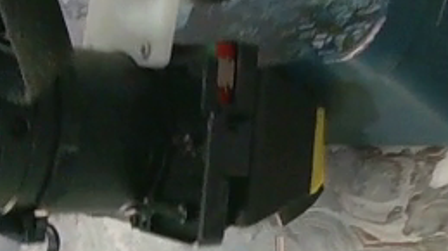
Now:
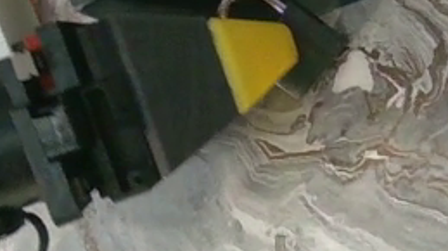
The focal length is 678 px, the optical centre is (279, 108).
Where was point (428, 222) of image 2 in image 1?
out of view
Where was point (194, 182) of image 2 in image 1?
out of view
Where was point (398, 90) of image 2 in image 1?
out of view
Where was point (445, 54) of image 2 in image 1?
out of view
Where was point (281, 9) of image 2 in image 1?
moved
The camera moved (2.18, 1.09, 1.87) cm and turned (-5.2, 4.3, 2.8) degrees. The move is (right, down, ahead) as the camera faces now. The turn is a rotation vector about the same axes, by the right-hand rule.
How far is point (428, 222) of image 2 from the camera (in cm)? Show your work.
Same point in image 1: out of view, so can't triangulate
Depth ≈ 22.5 cm
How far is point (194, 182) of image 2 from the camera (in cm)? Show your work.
Same point in image 1: out of view, so can't triangulate
Depth ≈ 33.3 cm
